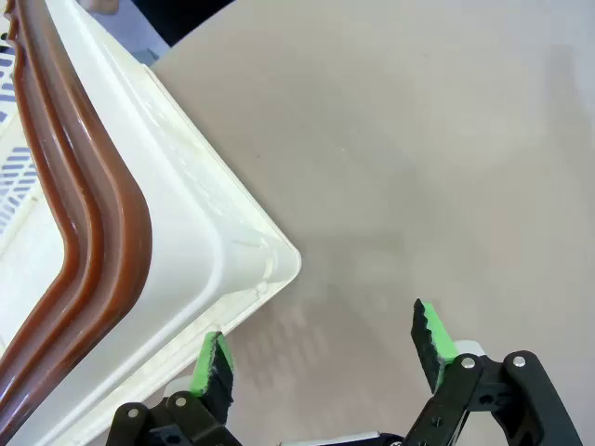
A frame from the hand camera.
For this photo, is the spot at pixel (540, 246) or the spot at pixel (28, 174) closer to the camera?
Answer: the spot at pixel (540, 246)
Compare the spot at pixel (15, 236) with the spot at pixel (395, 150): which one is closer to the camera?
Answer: the spot at pixel (395, 150)
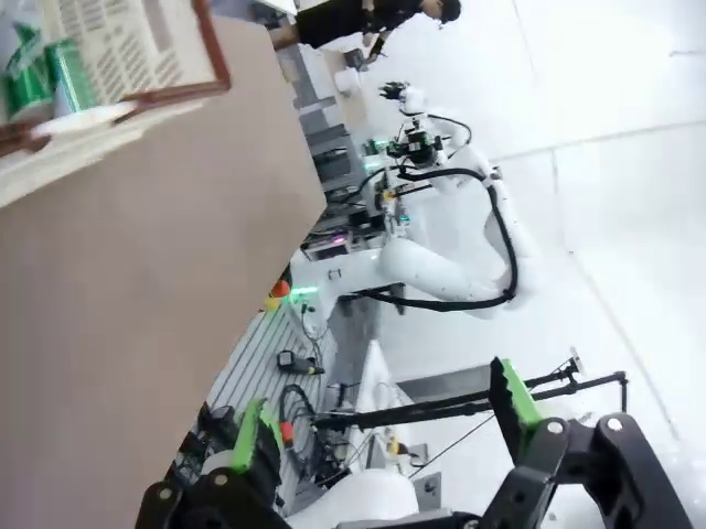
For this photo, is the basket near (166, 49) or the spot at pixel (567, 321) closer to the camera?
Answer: the basket near (166, 49)
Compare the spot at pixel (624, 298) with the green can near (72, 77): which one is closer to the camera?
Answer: the green can near (72, 77)
